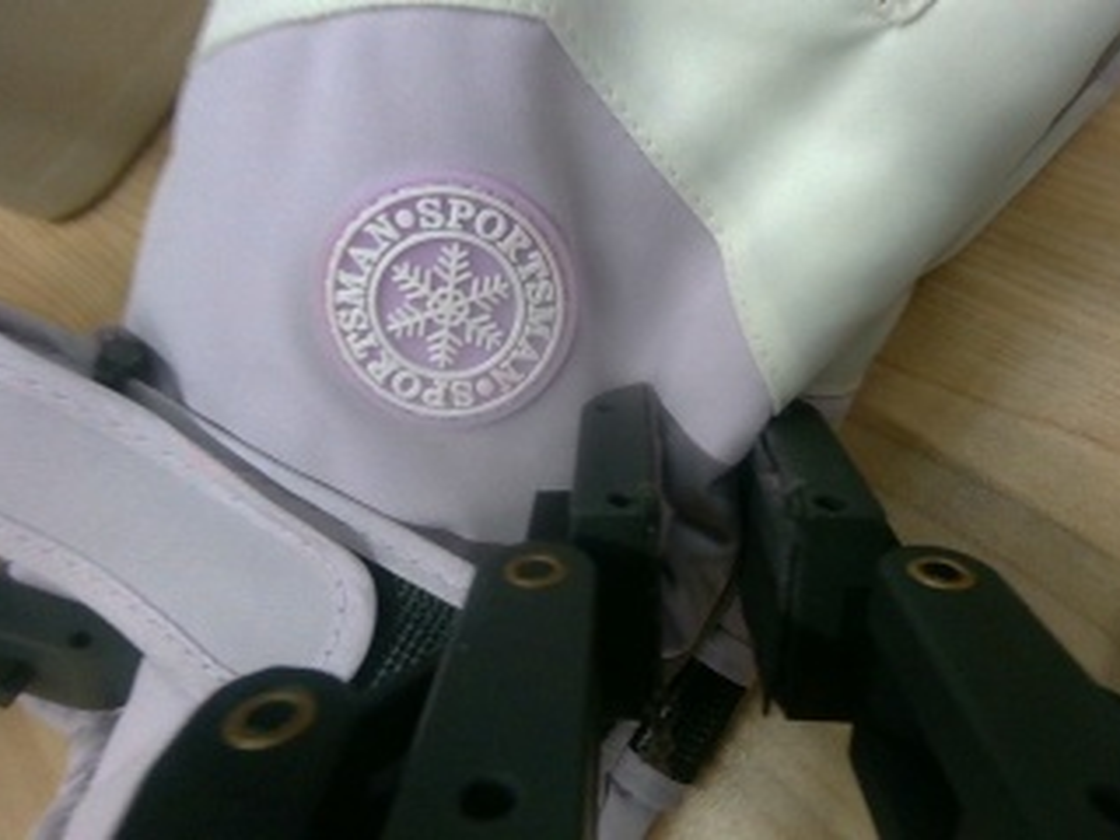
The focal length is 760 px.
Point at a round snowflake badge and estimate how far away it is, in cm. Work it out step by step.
Pixel: (446, 278)
Opposite edges: (448, 183), (448, 418)
Apparent size = 418 − 183 = 235 px
Actual size ≈ 2.9 cm
Distance = focal length × actual size / apparent size = 760 × 2.9 / 235 = 9.4 cm
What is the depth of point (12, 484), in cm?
11.1
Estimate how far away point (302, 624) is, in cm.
9.6
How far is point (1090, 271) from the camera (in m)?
0.120
